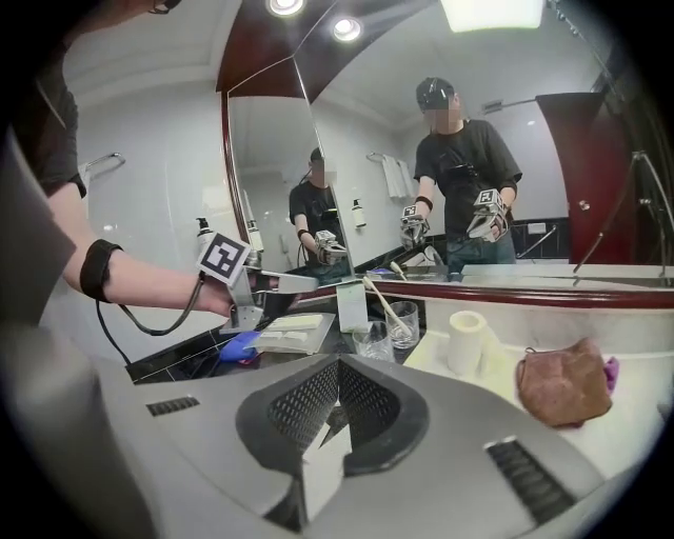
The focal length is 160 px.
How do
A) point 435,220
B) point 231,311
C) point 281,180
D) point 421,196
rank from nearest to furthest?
point 231,311 → point 421,196 → point 435,220 → point 281,180

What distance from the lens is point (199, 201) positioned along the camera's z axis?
0.45 metres

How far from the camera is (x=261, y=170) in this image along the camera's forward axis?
1.56 m

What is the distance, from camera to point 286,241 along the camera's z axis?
179.0cm

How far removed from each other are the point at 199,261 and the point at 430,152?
3.510 feet

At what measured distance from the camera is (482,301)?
0.821 feet

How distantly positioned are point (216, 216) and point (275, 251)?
4.146 ft

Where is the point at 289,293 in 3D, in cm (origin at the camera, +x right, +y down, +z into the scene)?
(-8.1, 3.3, 25.3)

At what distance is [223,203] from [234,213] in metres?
0.06

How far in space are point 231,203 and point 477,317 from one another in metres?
0.81

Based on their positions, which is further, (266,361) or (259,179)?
(259,179)

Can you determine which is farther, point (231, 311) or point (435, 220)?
point (435, 220)

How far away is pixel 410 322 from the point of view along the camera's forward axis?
33.6 cm

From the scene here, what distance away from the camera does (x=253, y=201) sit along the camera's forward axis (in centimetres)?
156.1

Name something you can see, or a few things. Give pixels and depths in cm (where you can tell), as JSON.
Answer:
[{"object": "toothbrush", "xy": [393, 315], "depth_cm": 36.0}, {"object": "empty glass", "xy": [374, 339]}]

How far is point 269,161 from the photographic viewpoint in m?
1.51

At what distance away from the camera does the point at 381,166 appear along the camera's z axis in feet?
3.75

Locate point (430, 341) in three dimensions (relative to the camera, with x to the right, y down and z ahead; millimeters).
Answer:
(223, 167, 339)
